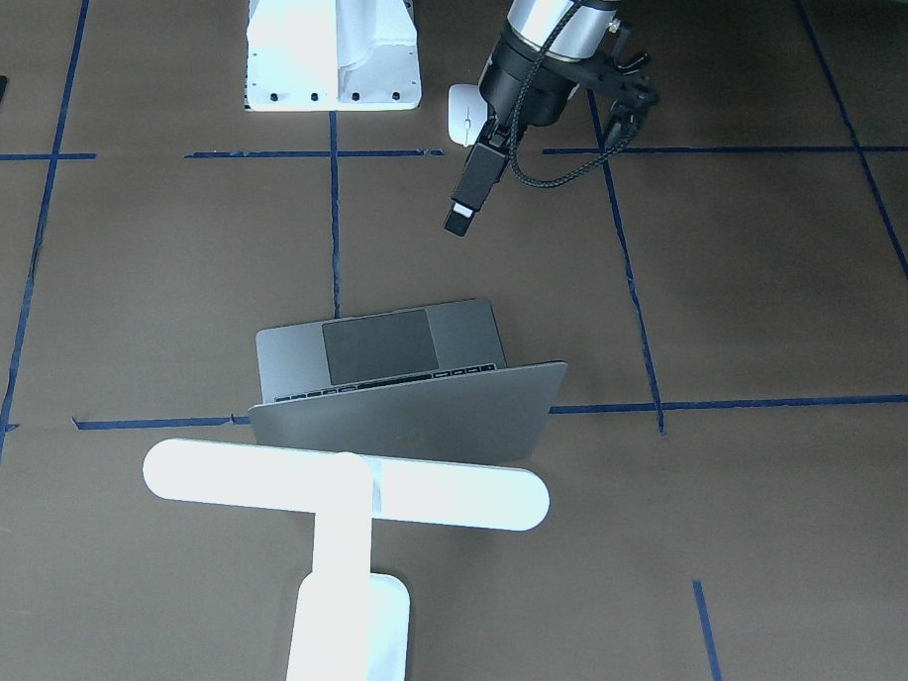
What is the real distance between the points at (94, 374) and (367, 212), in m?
0.417
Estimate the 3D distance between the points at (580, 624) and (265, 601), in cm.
34.7
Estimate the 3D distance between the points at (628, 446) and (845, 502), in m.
0.259
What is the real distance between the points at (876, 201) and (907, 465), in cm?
40.2
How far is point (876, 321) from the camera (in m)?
0.922
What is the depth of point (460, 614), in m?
0.751
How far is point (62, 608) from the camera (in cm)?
73.4
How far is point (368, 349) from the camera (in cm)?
86.2
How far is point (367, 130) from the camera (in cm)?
101.6
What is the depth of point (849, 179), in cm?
101.8
